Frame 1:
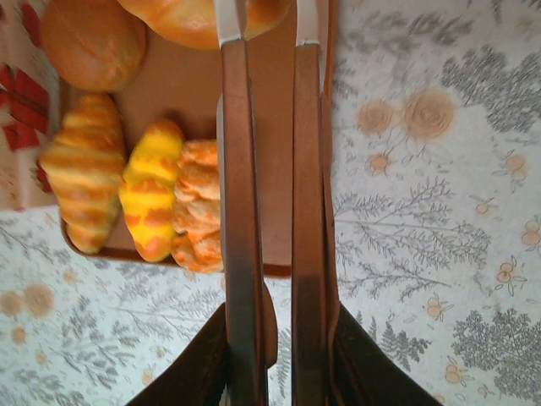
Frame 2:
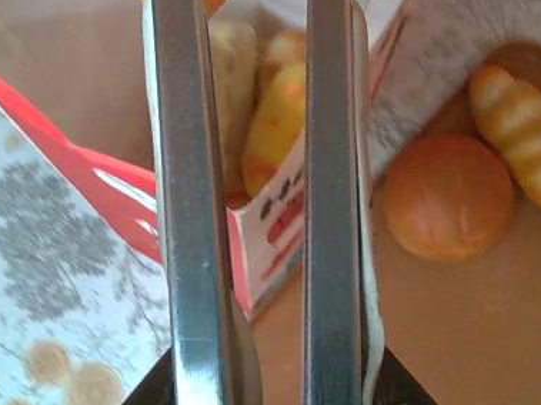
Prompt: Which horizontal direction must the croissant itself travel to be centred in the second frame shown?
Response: left

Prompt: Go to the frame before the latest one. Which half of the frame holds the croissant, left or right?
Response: left

